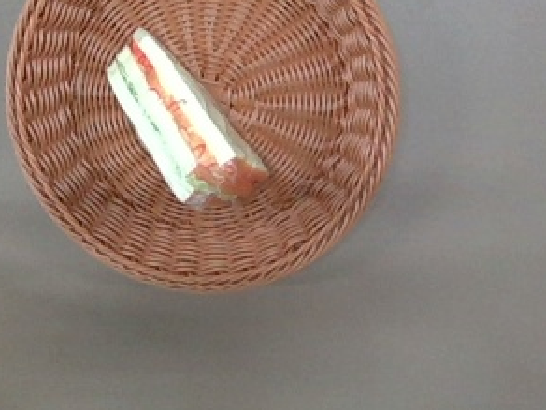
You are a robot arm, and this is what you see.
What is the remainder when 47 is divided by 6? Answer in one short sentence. The remainder is 5.
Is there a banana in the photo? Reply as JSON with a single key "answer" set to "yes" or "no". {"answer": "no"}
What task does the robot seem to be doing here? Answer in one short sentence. It seems to be picking up or placing a wrapped food item.
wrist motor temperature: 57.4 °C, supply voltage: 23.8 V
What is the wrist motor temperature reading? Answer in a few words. 57.4 °C
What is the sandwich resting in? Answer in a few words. A round woven basket.
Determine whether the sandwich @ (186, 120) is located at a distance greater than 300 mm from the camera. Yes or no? Yes
